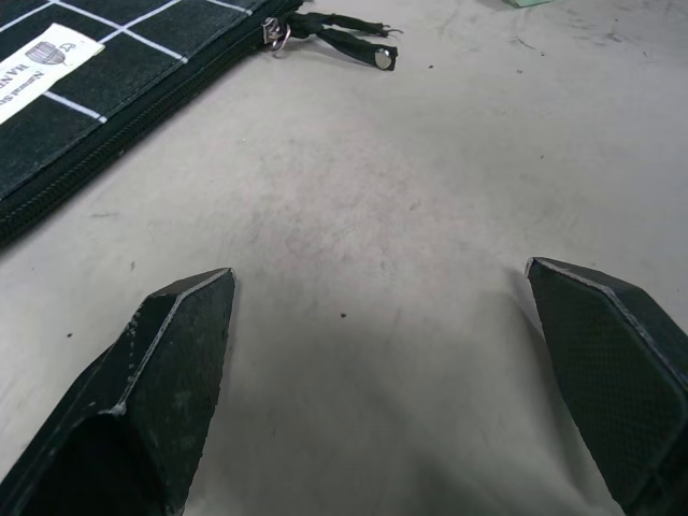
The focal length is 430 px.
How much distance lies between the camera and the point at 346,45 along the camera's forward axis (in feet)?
0.525

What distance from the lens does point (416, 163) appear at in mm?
133

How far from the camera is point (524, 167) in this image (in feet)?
0.436

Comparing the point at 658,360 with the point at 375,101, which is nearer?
the point at 658,360

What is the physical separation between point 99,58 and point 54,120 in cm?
3.3

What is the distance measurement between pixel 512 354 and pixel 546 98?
10.3cm

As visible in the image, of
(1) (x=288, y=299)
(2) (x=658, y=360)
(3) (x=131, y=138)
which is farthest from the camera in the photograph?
(3) (x=131, y=138)

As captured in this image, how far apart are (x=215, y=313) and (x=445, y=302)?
5.5cm

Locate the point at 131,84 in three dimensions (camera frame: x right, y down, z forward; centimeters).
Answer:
(-6.8, -5.5, 13.3)

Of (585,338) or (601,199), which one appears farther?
(601,199)

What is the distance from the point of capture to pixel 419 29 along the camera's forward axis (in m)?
0.176

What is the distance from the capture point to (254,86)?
0.502 feet

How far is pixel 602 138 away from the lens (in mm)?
141

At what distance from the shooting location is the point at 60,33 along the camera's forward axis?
0.148m

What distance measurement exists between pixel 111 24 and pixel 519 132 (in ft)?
0.493

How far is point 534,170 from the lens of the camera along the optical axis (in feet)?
0.433

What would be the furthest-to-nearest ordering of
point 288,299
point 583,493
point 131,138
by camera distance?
point 131,138 > point 288,299 > point 583,493

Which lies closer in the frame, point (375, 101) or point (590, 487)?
point (590, 487)

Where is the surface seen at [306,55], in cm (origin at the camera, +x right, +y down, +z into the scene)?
(-1.5, -7.9, 16.4)

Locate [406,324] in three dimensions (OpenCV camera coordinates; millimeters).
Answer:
(15, 16, 103)

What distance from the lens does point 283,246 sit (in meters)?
0.115

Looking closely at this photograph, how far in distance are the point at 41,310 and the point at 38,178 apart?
3.6cm

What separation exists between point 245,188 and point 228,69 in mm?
62
